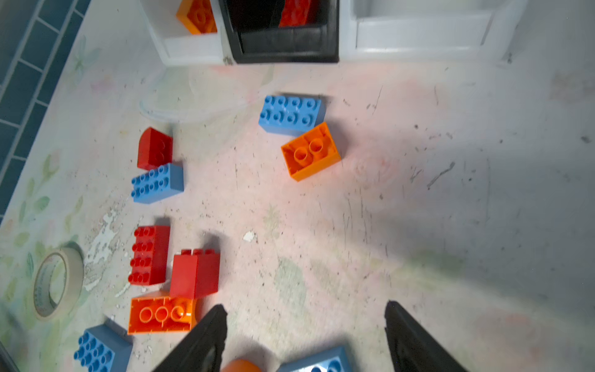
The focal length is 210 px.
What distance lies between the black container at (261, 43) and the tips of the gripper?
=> Roughly 234 millimeters
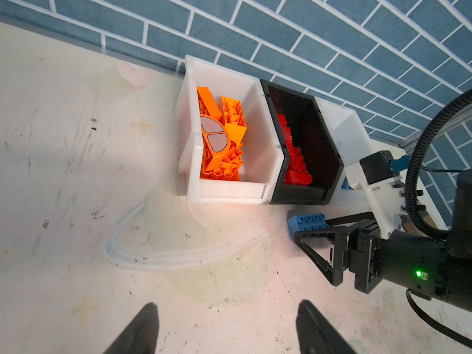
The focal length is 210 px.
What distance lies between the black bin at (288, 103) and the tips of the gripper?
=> Roughly 363 millimeters
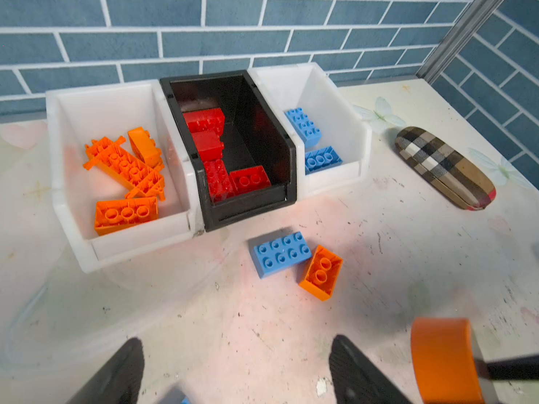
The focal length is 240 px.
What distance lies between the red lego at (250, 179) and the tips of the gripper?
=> Roughly 237 millimeters
